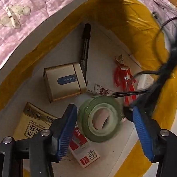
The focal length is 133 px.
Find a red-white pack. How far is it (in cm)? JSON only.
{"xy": [85, 153], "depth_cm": 18.5}
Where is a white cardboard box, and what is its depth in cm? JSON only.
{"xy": [70, 14], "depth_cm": 15.0}
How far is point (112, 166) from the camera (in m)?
0.212
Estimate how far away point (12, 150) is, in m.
0.056
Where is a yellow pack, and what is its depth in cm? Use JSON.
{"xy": [33, 125], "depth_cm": 15.4}
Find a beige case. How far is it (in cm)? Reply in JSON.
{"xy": [63, 81], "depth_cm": 17.1}
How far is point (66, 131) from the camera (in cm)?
8.7
